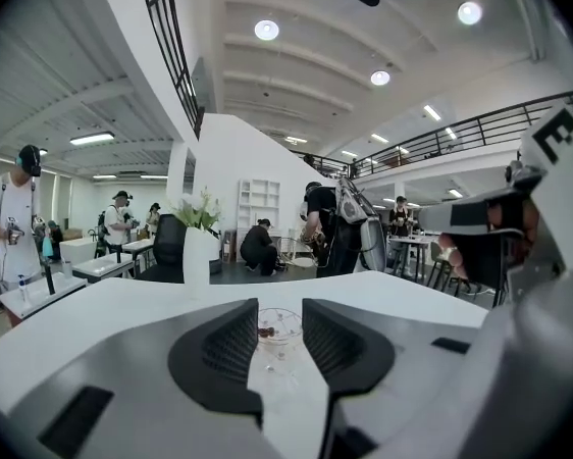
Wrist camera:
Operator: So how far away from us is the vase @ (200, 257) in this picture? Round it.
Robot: About 0.40 m from the camera.
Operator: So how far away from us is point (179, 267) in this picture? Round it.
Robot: About 1.47 m from the camera.
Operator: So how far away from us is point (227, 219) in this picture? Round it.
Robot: About 3.61 m from the camera.
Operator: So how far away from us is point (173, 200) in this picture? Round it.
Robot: About 2.51 m from the camera.
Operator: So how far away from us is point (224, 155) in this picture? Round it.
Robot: About 3.52 m from the camera.
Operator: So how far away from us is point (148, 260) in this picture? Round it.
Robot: About 2.06 m from the camera.
